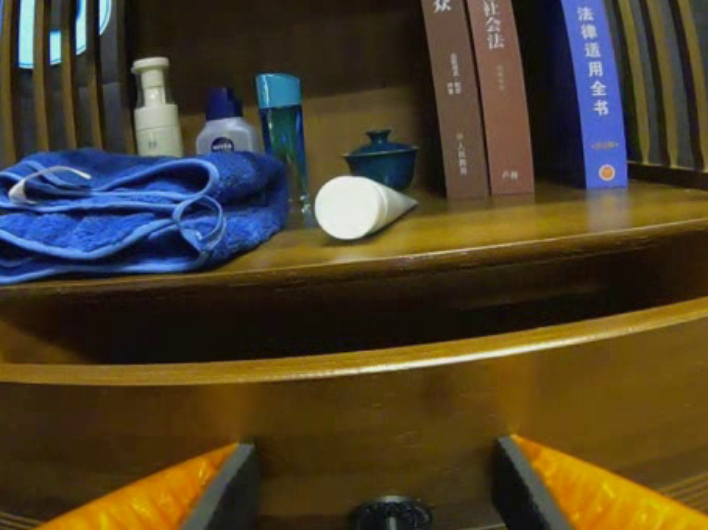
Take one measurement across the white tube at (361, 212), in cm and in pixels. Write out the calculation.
Physical size: about 4.4 cm
Edges: (316, 193), (389, 225)
Size in the image = sqrt((389 - 316)^2 + (225 - 193)^2) = 80 px
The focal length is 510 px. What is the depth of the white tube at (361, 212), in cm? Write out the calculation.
Depth = focal length * physical size / size in the image = 510 * 4.4 / 80 = 28.1 cm
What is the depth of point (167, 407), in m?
0.137
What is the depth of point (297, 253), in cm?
26.9
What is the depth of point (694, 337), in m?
0.138
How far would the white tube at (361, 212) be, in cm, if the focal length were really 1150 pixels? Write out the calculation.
Depth = focal length * physical size / size in the image = 1150 * 4.4 / 80 = 63.2 cm
